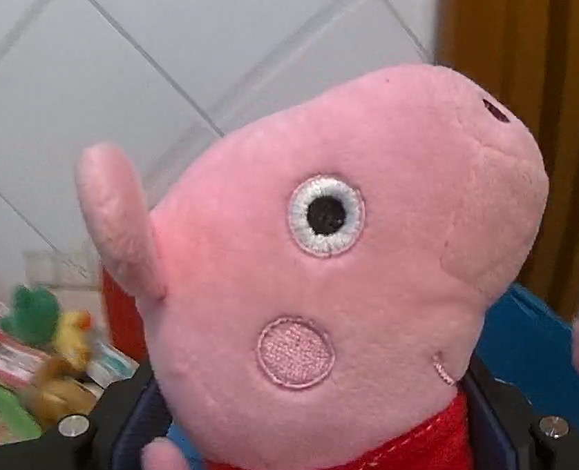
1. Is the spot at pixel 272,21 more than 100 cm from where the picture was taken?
no
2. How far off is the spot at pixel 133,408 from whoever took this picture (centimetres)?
That's 8.1 cm.
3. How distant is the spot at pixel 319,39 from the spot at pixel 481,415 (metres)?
Straight line: 0.794 m.
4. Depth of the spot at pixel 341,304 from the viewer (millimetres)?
74 mm from the camera.
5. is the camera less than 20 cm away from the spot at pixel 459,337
yes
